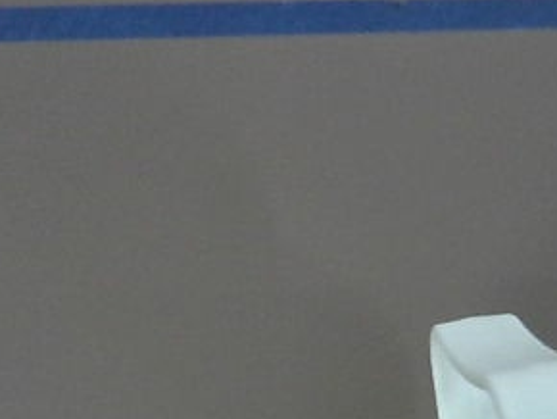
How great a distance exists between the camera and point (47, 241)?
0.874ft

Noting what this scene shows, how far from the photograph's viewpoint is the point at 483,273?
0.273m

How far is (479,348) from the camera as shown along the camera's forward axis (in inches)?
7.24

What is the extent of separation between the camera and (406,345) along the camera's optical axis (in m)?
0.272

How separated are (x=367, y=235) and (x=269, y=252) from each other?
3.0 cm

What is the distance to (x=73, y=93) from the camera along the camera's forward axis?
10.50 inches

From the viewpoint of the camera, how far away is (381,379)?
27.1 cm

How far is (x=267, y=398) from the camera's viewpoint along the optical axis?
0.883 feet

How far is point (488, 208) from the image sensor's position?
27.3 centimetres

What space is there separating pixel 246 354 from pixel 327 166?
0.203ft

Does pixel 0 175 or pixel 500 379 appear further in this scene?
pixel 0 175

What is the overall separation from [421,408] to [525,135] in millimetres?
90

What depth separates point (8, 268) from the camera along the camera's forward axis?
0.266m

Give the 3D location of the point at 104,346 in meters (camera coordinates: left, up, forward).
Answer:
(0.052, -0.041, 0.267)

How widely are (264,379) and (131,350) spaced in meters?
0.041

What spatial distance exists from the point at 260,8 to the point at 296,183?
0.171ft

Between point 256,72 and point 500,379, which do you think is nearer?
point 500,379

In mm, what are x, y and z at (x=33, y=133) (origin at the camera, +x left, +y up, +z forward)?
(71, 22, 266)

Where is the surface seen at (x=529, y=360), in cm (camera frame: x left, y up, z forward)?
(-4.9, -3.0, 17.2)

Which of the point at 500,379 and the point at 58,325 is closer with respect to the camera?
the point at 500,379

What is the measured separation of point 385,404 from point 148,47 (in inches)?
5.06
